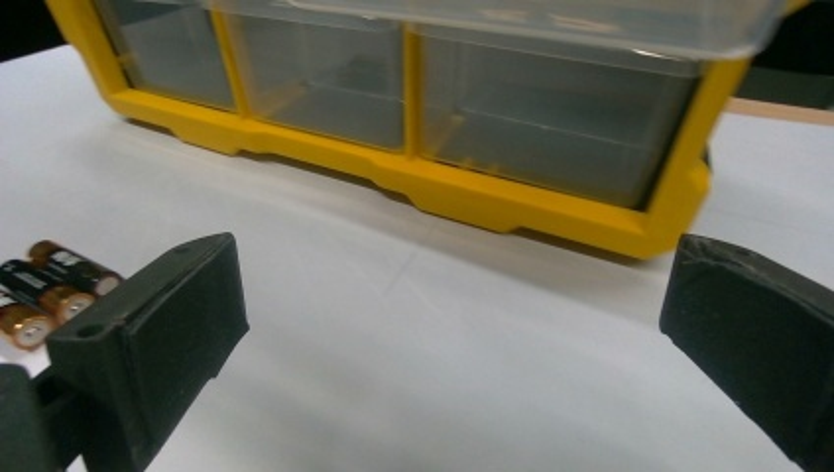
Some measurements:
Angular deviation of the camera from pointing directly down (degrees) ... 49 degrees
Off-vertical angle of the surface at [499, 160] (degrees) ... 4 degrees
